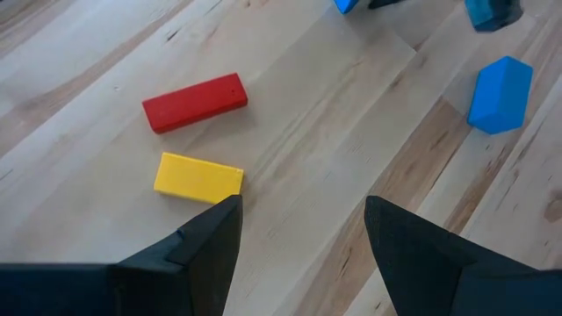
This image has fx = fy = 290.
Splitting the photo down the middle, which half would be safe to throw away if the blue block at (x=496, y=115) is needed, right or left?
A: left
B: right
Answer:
A
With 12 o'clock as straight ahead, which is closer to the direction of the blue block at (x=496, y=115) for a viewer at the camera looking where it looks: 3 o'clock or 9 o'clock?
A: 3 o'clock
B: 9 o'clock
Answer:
A
